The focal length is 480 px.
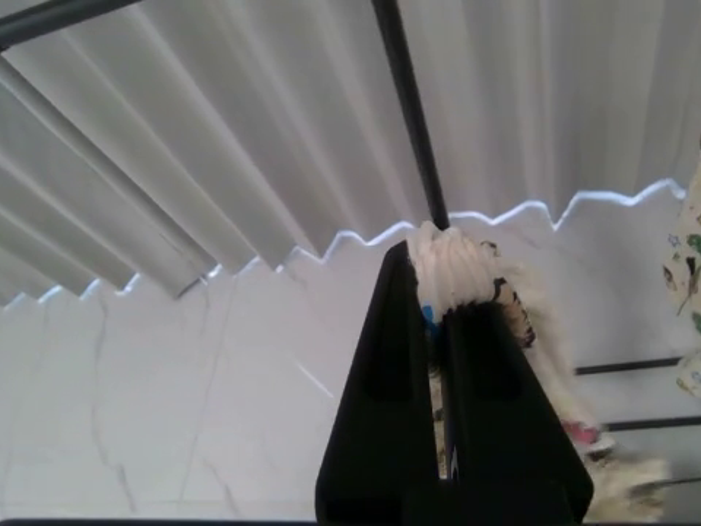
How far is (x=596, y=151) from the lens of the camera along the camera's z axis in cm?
124.1

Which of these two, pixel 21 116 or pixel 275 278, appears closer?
pixel 21 116

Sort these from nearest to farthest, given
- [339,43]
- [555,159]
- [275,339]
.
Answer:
[339,43], [555,159], [275,339]

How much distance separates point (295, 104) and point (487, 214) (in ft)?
2.207

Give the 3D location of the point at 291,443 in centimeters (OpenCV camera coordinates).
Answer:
(-15.8, 48.9, 127.9)

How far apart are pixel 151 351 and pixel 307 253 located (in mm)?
612

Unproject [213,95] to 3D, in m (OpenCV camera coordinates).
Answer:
(-0.320, -0.394, 1.130)

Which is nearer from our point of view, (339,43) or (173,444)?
(339,43)

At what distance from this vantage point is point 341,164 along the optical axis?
1.324 metres

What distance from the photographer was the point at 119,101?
1127 millimetres

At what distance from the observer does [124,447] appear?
4.737ft

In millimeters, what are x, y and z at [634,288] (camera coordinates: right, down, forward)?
(752, 68, 1188)

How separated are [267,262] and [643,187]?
1174 mm

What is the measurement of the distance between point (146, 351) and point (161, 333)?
72mm

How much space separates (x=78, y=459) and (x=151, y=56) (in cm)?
120.1

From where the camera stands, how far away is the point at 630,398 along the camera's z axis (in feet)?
3.454

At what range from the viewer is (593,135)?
119.6 cm

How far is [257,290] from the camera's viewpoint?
1.593 meters

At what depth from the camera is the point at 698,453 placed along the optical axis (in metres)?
0.947

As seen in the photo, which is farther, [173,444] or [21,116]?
[173,444]

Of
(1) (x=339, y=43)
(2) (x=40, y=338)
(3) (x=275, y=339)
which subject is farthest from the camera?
(2) (x=40, y=338)

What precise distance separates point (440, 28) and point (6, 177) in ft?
4.124

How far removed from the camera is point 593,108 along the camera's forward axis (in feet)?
3.710
